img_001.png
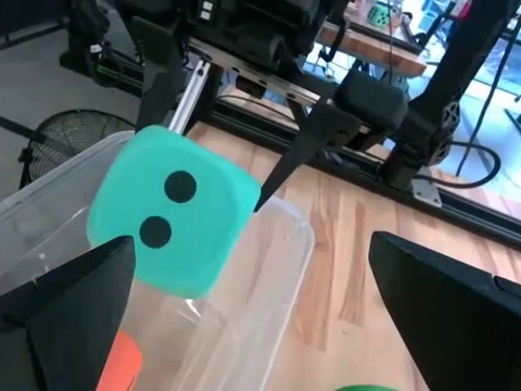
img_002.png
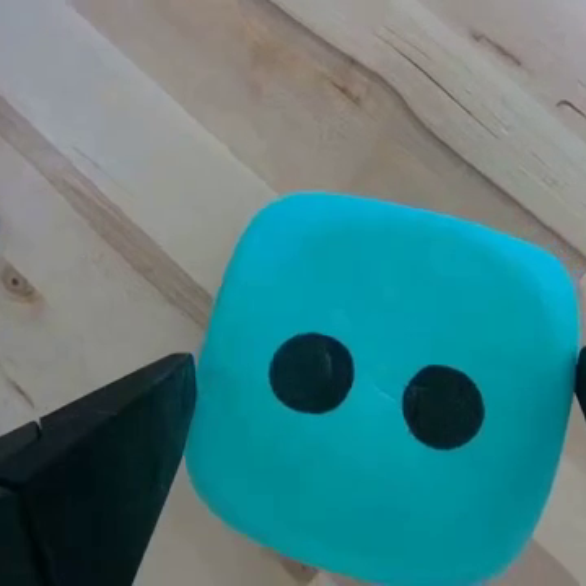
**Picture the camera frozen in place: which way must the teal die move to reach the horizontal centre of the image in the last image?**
left

